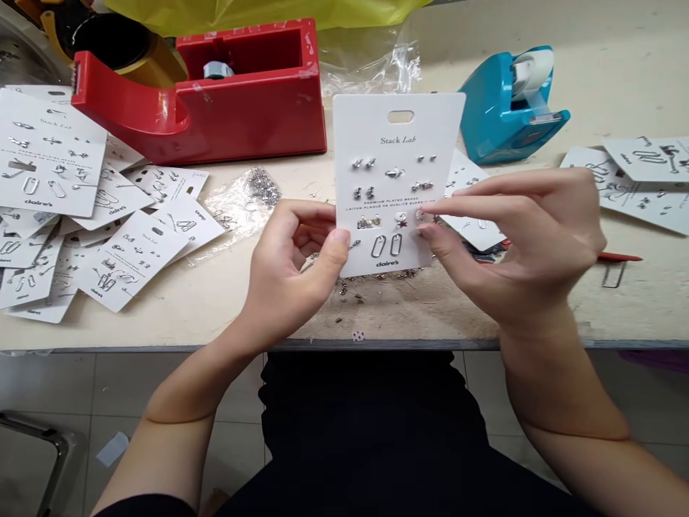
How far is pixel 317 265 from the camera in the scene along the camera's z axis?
5.23 inches

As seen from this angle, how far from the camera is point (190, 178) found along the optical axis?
23.3 cm

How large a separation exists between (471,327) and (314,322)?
151 mm

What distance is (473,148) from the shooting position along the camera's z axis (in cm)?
25.7

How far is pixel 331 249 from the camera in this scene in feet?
0.442

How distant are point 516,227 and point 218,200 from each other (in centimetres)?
26.0

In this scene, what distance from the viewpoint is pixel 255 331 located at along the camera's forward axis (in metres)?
0.138

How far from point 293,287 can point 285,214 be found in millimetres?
57

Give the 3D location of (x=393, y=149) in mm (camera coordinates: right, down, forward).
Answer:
(25, -79, 129)

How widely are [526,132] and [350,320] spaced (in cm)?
26.7

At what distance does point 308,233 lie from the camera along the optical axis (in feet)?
0.556

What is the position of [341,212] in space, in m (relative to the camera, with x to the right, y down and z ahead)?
(-0.003, -0.037, 0.139)

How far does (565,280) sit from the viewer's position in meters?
0.129

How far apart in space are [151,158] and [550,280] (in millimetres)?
382

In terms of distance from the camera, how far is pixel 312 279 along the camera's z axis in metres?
0.130

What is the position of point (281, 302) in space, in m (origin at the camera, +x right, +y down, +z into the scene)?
(-0.037, 0.034, 0.129)

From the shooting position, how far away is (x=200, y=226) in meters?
0.224
